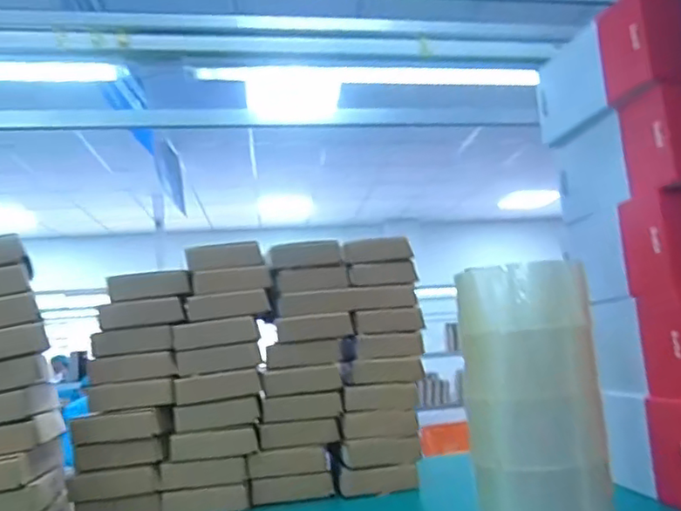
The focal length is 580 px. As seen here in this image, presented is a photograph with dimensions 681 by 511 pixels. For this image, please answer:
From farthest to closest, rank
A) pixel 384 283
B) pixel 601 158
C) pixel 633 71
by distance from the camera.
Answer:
pixel 384 283, pixel 601 158, pixel 633 71

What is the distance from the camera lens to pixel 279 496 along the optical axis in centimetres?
58.0

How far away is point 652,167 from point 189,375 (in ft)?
1.546

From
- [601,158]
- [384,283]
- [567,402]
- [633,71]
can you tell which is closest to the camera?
[567,402]

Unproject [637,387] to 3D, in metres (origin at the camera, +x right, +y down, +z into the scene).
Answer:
(0.273, 0.121, 0.517)

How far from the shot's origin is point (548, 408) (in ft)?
1.400

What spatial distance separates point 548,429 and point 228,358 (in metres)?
0.317

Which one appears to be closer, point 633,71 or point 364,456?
point 633,71

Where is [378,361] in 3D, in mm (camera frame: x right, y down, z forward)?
(41, 114, 622)

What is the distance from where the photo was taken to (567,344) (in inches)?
17.21

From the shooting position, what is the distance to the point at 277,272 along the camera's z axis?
0.638m

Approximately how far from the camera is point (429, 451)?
1.958 ft

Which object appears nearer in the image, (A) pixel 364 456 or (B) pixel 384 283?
(A) pixel 364 456

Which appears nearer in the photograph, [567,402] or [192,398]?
[567,402]

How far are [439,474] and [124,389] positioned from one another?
322 mm

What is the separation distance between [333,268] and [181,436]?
9.15 inches

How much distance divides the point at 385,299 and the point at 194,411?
0.756 feet

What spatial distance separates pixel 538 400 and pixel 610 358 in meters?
0.169

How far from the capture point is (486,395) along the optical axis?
1.449ft

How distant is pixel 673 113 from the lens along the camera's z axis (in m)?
0.480

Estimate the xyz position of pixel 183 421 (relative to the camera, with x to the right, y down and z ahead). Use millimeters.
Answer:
(-150, 160, 571)

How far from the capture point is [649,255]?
48.5cm

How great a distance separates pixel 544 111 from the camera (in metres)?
0.648
